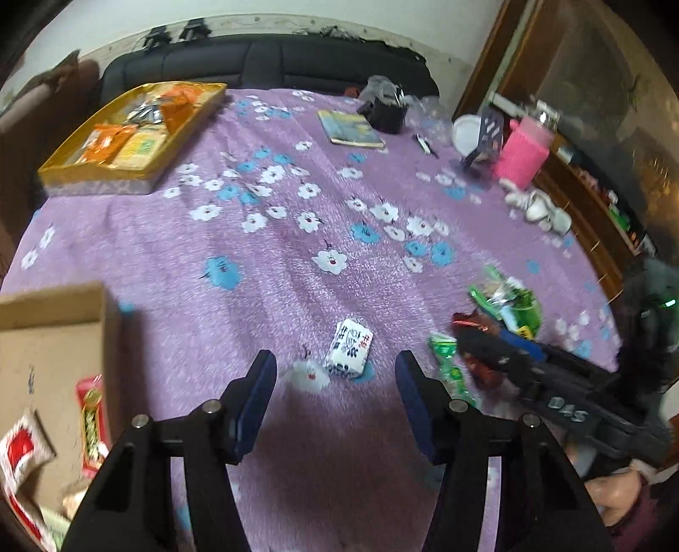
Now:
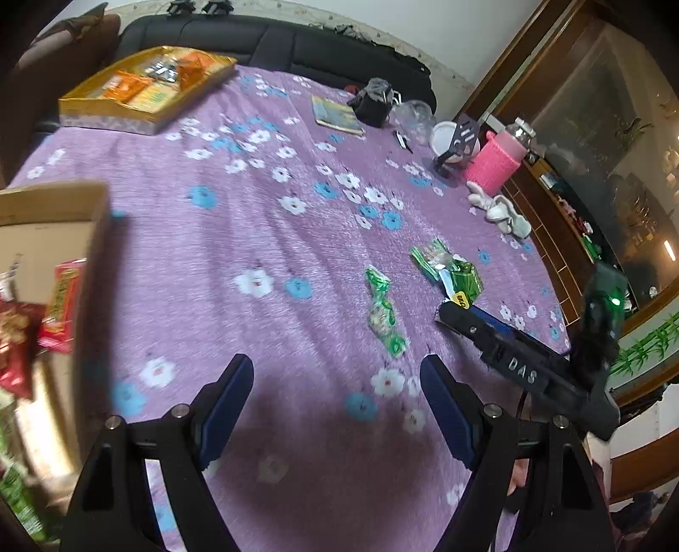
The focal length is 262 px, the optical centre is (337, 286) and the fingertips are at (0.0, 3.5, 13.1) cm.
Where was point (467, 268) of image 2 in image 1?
[526, 298]
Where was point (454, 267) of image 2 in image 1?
[513, 298]
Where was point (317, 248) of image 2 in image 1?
[370, 314]
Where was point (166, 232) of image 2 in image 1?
[189, 326]
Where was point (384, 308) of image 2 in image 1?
[453, 379]
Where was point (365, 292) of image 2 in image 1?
[430, 356]
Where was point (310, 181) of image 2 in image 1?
[344, 224]
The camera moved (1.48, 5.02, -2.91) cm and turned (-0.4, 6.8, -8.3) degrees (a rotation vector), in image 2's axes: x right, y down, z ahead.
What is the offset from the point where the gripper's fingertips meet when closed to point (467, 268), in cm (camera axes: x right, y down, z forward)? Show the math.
Same point in image 1: (526, 298)
Lens distortion: too large to triangulate
Estimated depth ≈ 23.9 cm
Right of the camera ≈ 13.0 cm
Down from the camera ≈ -1.8 cm
Offset = (right, down, depth) - fingertips = (13.0, -1.8, 23.9) - (0.0, 3.5, 13.1) = (13.0, -5.3, 10.8) cm
Between the fingers? no
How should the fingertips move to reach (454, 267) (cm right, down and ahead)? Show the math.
Same point in image 1: (513, 298)
Lens distortion: too large to triangulate
Estimated depth ≈ 24.5 cm
Right of the camera ≈ 11.8 cm
Down from the camera ≈ -1.9 cm
Offset = (right, down, depth) - fingertips = (11.8, -1.9, 24.5) - (0.0, 3.5, 13.1) = (11.8, -5.4, 11.4) cm
Between the fingers? no
